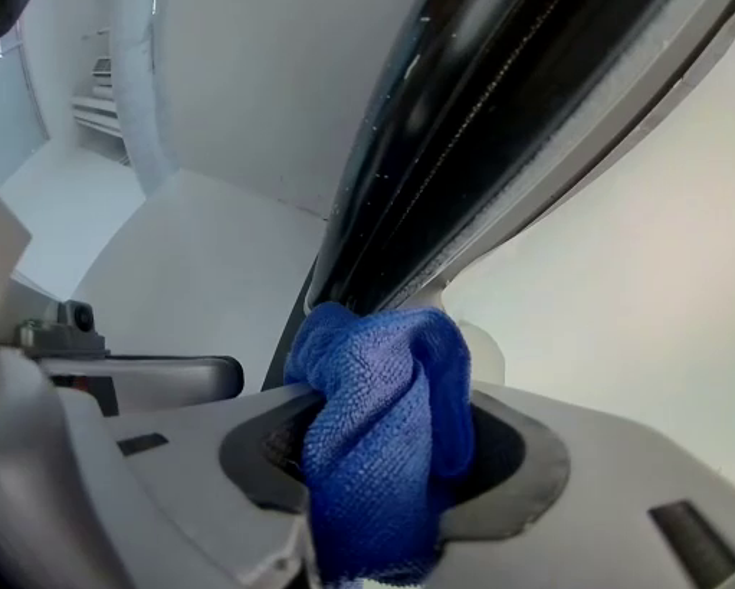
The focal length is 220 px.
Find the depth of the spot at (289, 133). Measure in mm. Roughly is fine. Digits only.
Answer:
180
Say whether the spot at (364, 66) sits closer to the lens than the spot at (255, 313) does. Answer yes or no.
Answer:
yes
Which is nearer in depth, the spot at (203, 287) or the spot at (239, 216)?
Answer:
spot at (203, 287)
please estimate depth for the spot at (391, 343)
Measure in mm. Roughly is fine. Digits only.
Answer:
75
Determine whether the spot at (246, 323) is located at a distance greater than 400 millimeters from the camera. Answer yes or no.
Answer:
no
